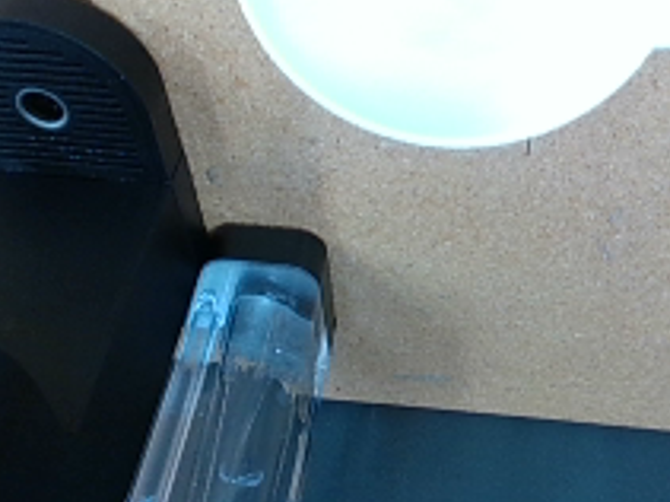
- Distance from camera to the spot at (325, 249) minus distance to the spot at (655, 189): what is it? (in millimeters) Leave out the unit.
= 89
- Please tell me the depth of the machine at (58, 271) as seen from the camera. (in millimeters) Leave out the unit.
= 526
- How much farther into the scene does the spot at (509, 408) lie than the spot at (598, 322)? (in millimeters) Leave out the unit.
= 103
